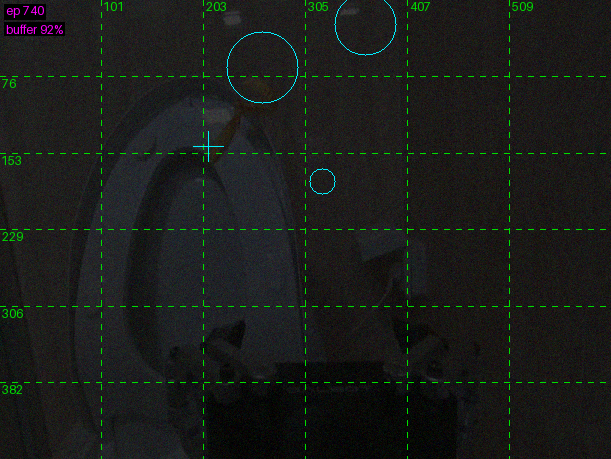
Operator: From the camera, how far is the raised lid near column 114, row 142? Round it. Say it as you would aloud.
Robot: fifty-five centimetres
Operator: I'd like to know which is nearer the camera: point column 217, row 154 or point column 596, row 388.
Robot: point column 596, row 388
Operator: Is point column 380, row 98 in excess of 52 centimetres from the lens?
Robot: yes
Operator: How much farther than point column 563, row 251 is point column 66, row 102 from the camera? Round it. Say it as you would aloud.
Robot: forty-five centimetres
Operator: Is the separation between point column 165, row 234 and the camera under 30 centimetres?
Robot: no
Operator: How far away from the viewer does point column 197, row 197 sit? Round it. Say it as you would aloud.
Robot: fifty-six centimetres
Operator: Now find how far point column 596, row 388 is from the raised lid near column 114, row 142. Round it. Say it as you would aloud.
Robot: seventy-two centimetres
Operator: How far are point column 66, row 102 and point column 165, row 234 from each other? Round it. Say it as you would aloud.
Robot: forty-nine centimetres
